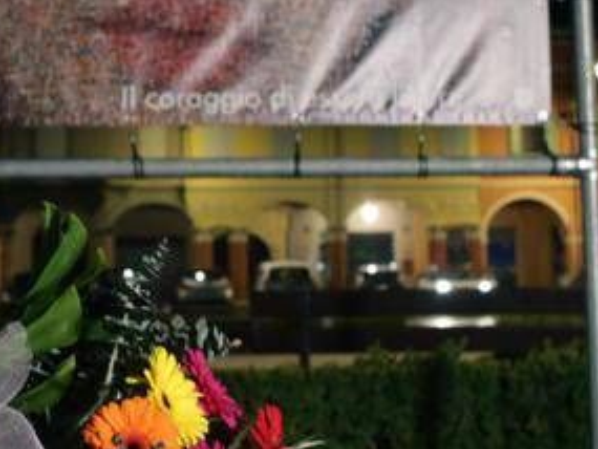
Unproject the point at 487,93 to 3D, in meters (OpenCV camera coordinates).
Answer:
(0.70, -0.49, 5.25)

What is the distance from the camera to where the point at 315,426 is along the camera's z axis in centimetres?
788

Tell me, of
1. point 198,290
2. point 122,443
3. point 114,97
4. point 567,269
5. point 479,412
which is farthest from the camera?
point 567,269

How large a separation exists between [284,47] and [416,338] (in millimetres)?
15087

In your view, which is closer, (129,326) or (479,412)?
(129,326)

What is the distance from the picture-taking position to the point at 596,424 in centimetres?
530

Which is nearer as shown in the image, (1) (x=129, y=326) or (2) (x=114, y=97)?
(1) (x=129, y=326)

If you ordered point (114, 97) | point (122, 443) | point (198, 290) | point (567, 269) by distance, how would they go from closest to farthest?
point (122, 443) < point (114, 97) < point (198, 290) < point (567, 269)

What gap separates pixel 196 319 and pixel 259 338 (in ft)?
57.6

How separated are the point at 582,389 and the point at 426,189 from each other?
3669 cm

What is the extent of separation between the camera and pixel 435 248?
4497 cm

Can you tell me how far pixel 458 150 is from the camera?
46231 mm

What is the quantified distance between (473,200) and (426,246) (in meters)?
2.10

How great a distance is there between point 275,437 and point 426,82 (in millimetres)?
2774

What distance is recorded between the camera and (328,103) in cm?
512

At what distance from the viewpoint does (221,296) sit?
3741 cm

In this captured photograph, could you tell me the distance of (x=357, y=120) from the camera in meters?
5.05

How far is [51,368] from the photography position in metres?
2.88

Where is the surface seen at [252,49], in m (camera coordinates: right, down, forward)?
(-0.17, -0.65, 5.06)

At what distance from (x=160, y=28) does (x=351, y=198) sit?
40276 millimetres

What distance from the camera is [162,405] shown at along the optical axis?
2.47m

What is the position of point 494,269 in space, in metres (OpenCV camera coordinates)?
(6.32, 1.45, 46.33)
